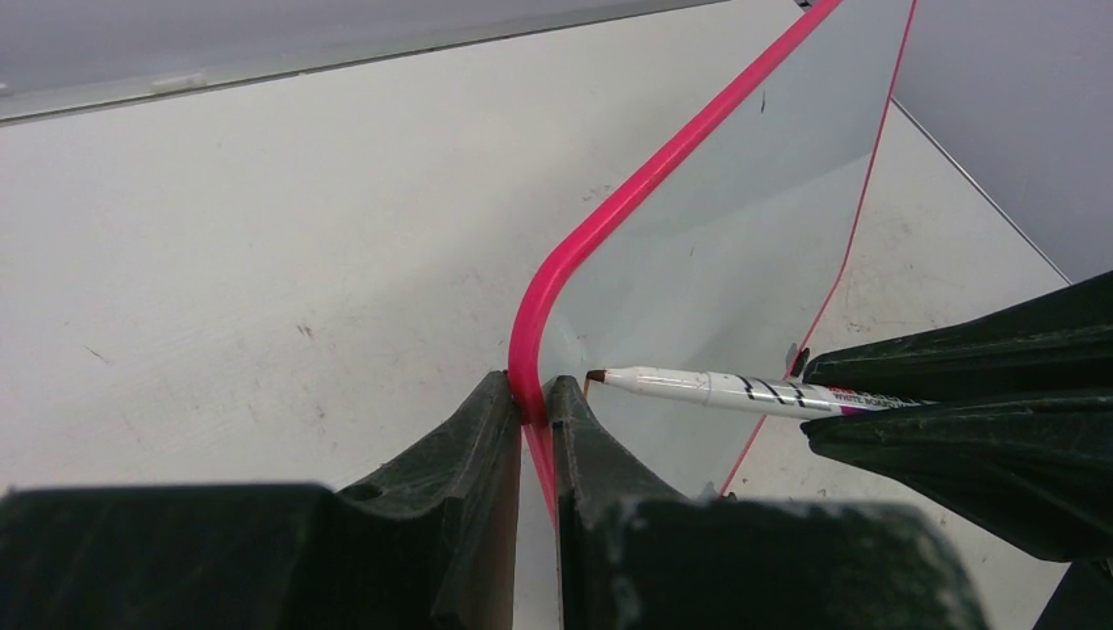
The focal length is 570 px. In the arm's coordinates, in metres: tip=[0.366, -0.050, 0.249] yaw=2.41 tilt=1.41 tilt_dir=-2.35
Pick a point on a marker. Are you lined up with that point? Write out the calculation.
Marker: pixel (786, 399)
Where the gripper would land if lowered vertically: (533, 386)
Error right in the picture ≈ 0.068 m
Error up in the picture ≈ -0.001 m
Picture right, in the arm's axes = (cos(yaw), sin(yaw)) = (cos(2.41), sin(2.41)) = (-0.744, 0.668)
Picture up, in the arm's axes = (-sin(yaw), cos(yaw)) = (-0.668, -0.744)
Move = error right × picture right + error up × picture up = 0.068 × (-0.744, 0.668) + (-0.001) × (-0.668, -0.744) = (-0.050, 0.046) m
New position = tip + move = (0.366, -0.050) + (-0.050, 0.046) = (0.316, -0.004) m
Distance to move = √((-0.050)² + 0.046²) = 0.068 m
Lined up (within 0.02 m)? 0.068 ≥ 0.02, so no
